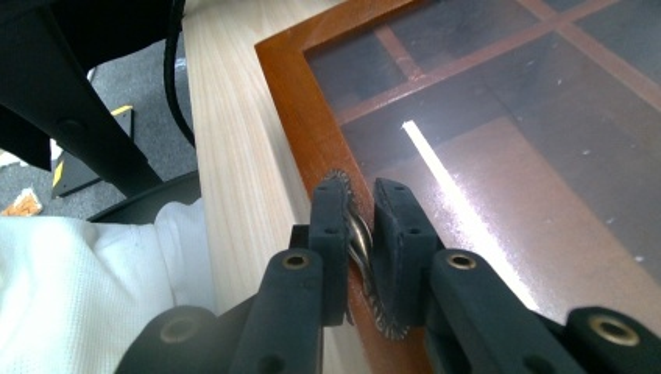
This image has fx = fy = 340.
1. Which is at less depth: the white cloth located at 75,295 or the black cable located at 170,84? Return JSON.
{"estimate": "white cloth"}
